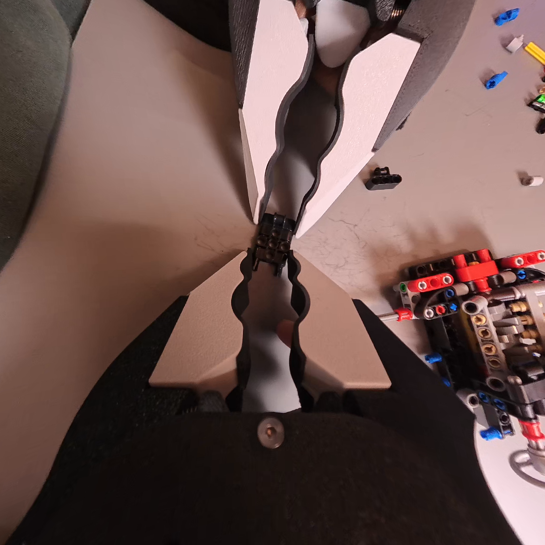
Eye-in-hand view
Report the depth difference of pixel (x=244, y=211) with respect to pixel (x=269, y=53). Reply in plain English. by 59 millimeters
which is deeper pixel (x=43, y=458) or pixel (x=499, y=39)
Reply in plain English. Probably pixel (x=499, y=39).
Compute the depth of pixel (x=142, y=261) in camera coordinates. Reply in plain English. About 151 millimeters.
